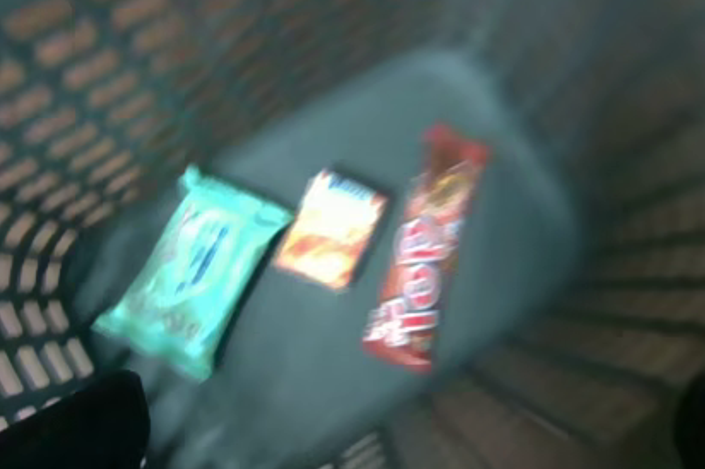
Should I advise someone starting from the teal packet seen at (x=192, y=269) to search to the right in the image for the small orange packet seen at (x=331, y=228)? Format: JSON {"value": "yes"}
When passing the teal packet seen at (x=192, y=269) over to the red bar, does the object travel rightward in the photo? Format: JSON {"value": "yes"}
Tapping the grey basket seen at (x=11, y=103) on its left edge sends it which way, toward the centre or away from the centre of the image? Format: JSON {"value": "toward the centre"}
